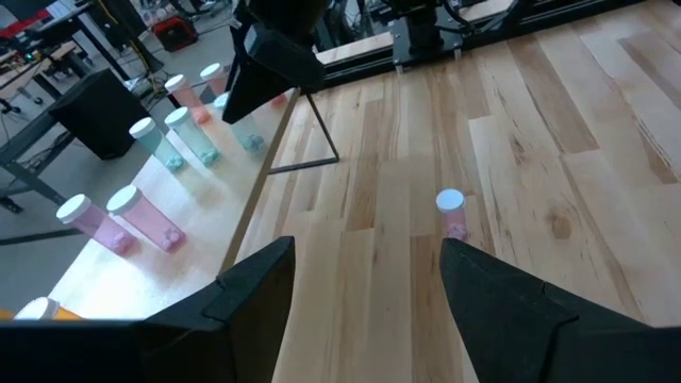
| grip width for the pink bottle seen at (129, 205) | 0.9 in |
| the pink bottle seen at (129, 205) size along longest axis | 2.6 in |
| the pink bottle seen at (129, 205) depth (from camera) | 10.8 in |
